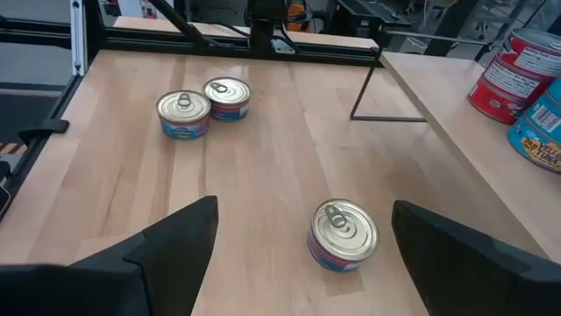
Suppose the picture is shown in a mirror. Does the tin lid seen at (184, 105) then appear on the left? Answer: no
If a curtain were drawn across the photo starting from the right edge, would the tin lid be hidden before the centre is? Answer: no
